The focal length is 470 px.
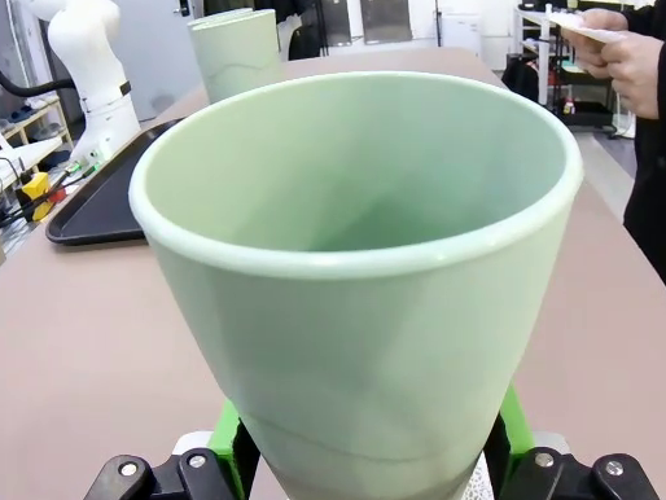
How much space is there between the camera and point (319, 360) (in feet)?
0.228

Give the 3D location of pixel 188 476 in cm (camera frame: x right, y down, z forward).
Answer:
(-3.3, 5.0, 9.4)

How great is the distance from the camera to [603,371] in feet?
0.713

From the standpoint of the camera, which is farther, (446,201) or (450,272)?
(446,201)

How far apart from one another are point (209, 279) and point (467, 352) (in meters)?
0.041

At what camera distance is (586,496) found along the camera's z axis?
82 mm

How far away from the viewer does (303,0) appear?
3.549 m

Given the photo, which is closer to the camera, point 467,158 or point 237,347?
point 237,347

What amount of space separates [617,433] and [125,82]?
100.8cm

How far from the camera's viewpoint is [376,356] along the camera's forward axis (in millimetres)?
68

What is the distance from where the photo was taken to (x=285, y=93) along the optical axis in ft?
0.371

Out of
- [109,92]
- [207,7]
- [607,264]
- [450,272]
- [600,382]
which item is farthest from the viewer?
[207,7]

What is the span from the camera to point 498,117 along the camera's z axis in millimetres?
98

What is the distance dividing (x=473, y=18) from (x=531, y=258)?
4371 mm

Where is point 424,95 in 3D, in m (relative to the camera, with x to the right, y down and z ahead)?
(0.022, -0.038, 0.111)

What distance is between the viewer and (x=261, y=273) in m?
0.063

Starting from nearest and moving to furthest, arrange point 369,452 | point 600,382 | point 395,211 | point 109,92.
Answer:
1. point 369,452
2. point 395,211
3. point 600,382
4. point 109,92

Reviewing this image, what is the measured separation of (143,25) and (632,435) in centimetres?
453.8

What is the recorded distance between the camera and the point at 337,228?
13.2 centimetres

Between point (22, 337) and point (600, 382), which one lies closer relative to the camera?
point (600, 382)

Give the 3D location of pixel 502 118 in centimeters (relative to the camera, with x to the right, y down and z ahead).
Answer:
(3.7, -2.9, 9.7)

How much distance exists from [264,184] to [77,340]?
26.0 centimetres

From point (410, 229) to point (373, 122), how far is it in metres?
0.031
